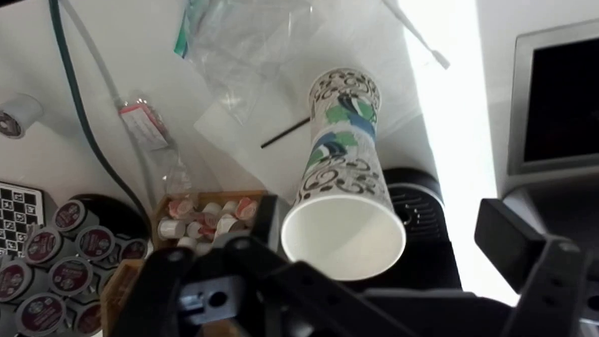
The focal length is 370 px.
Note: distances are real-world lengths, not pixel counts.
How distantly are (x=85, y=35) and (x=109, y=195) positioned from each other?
0.269 metres

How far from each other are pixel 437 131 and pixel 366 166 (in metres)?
0.216

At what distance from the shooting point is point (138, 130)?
0.517m

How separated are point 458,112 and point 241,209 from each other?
32.3 cm

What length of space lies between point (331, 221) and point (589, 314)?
0.616ft

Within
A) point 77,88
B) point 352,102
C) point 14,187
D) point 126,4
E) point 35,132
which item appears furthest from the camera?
point 14,187

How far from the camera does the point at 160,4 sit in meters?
0.413

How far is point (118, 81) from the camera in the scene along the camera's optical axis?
481 mm

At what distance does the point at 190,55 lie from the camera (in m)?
0.441

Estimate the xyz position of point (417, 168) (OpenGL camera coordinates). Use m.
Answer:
(0.159, 0.000, -0.492)

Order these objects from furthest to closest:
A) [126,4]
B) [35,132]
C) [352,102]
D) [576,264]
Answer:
1. [35,132]
2. [126,4]
3. [352,102]
4. [576,264]

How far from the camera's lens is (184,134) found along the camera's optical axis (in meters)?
0.516

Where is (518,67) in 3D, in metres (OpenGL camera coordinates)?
(0.235, 0.108, -0.393)

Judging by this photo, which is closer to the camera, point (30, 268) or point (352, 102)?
point (352, 102)

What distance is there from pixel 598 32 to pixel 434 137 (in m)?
0.187

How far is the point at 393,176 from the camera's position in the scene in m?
0.487

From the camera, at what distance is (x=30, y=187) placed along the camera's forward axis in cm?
62.8

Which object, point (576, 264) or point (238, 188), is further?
point (238, 188)

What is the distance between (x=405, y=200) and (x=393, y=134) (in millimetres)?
88

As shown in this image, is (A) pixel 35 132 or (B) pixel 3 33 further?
(A) pixel 35 132

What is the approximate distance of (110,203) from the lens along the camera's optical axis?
613 mm

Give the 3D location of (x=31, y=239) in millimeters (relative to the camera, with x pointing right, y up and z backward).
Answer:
(-378, -100, -529)

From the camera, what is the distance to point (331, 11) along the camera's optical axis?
38.8 cm
